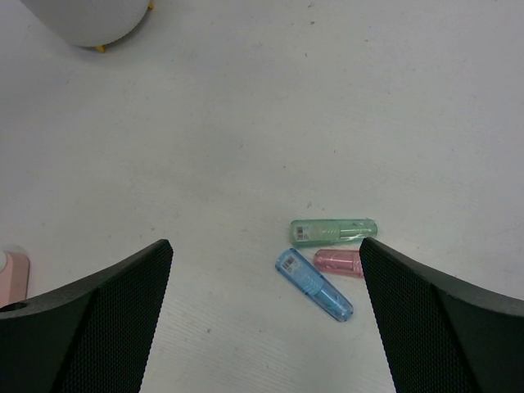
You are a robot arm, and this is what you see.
What is the distance between the camera and the table at pixel (x=246, y=123)? Measure in cm. Roughly is fine.
37

Give me the longest visible dimension of the green capsule at pixel (x=333, y=231). Measure in cm. Roughly is fine.
8

what's the real distance the green capsule at pixel (x=333, y=231) to the table at pixel (x=246, y=123)
Measure in cm. Roughly is fine.
16

how far away is the green capsule at pixel (x=333, y=231) from the camera in this shot
Measure in cm. Roughly is fine.
31

